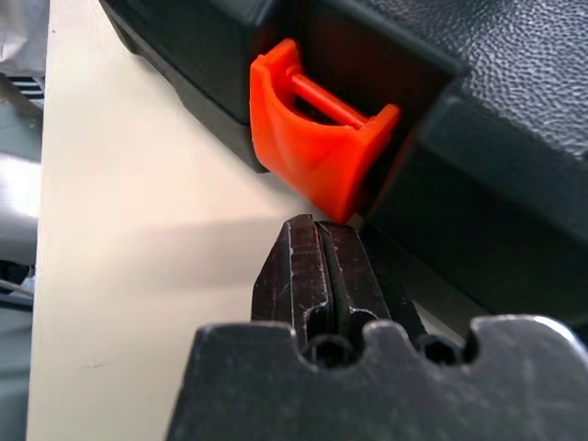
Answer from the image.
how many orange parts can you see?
There is one orange part in view.
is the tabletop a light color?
Yes, it's cream-colored.
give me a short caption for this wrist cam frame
Gripper near a latched black case
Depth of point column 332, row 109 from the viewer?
About 7.1 centimetres
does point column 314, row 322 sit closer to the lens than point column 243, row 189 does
Yes
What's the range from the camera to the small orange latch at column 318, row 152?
About 7.0 centimetres
